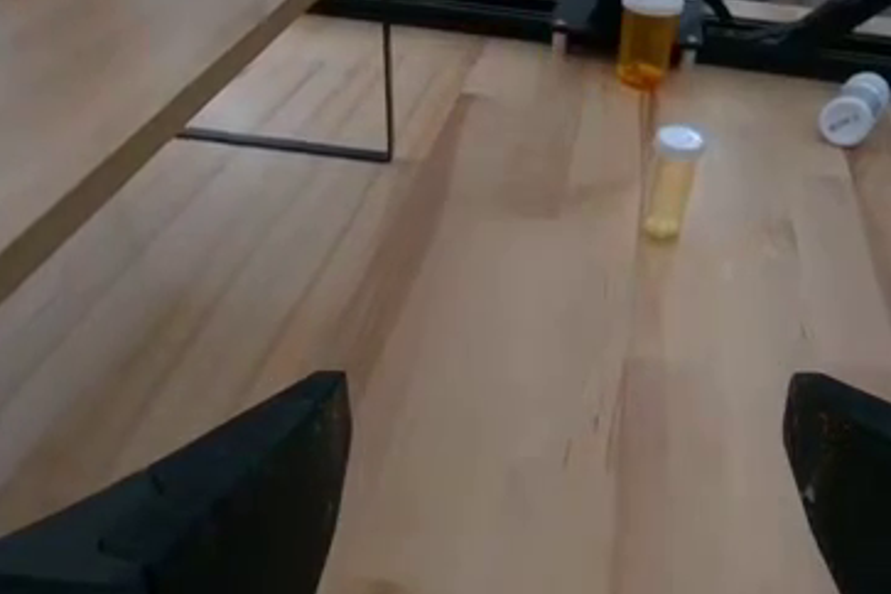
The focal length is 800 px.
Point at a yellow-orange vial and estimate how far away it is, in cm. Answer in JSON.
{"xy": [681, 143], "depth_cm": 42.6}
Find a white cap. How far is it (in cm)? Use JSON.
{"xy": [654, 1], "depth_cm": 60.3}
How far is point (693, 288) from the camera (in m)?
0.43
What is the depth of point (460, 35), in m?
0.69
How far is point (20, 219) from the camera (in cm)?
18.8
